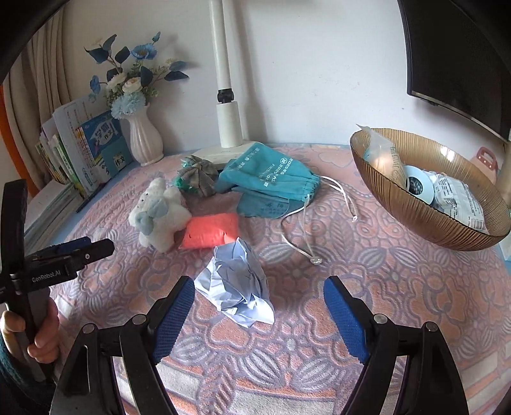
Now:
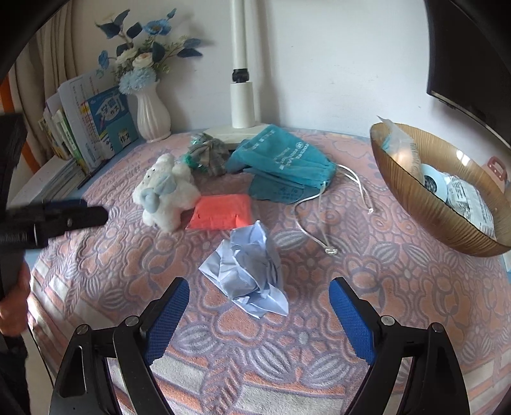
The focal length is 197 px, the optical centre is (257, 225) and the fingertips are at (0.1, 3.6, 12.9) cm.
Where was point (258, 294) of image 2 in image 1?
[244, 305]
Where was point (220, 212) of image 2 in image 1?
[210, 231]
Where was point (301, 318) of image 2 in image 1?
[288, 325]
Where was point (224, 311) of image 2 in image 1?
[216, 322]
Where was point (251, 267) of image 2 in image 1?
[235, 280]
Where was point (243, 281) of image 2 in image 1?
[229, 294]
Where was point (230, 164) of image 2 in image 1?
[219, 184]
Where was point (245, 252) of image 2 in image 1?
[228, 267]
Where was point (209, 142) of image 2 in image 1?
[198, 164]
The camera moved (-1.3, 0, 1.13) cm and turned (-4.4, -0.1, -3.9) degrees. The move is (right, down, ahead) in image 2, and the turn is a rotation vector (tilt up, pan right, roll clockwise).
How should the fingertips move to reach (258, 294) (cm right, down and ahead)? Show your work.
Match in image 1: (244, 305)
Lens distortion: small
With the camera's turn undone = (244, 305) rotated by (4.4, 0.1, 3.9) degrees = (240, 287)
Parallax in x = 240 - 258 = -18 px
Pixels from centre = 240 - 257 = -17 px
Depth = (focal length · move right - pixels from centre · move ahead) / parallax = (197 · (-1.3) - (-17) · 1.13) / (-18) = (-256.1 - (-19.21)) / (-18) = -236.89 / (-18) = 13.2 cm
Right of the camera ≈ 0.1 cm
Down from the camera ≈ 4.8 cm
From the fingertips = (right, down, depth) - fingertips = (0.1, 4.8, 13.2) - (0.1, 3.6, 12.9) = (0.0, 1.2, 0.3) cm
Would closing now pinch that exact spot? maybe
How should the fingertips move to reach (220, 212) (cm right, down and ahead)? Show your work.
Match in image 1: (210, 231)
Lens distortion: small
With the camera's turn undone = (210, 231) rotated by (4.4, 0.1, 3.9) degrees = (211, 213)
Parallax in x = 211 - 220 = -9 px, too small to triangulate
Depth ≈ 18.6 cm
Right of the camera = (x - centre x) · depth / focal length = (220 - 257) · 18.6 / 197 = -3.5 cm
Down from the camera = (y - centre y) · depth / focal length = (212 - 225) · 18.6 / 197 = -1.2 cm
From the fingertips = (right, down, depth) - fingertips = (-3.5, -1.2, 18.6) - (0.1, 3.6, 12.9) = (-3.6, -4.8, 5.7) cm
Would closing now pinch that exact spot? no
